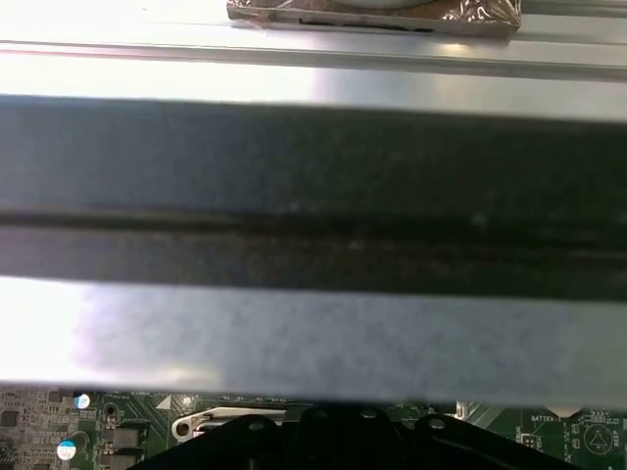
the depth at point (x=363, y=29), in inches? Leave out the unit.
8.5
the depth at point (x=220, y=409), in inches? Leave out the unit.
6.5
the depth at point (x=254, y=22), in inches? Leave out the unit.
8.4
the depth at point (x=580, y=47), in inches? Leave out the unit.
8.6
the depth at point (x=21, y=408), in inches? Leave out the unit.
6.5
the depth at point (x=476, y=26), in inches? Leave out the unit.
8.3
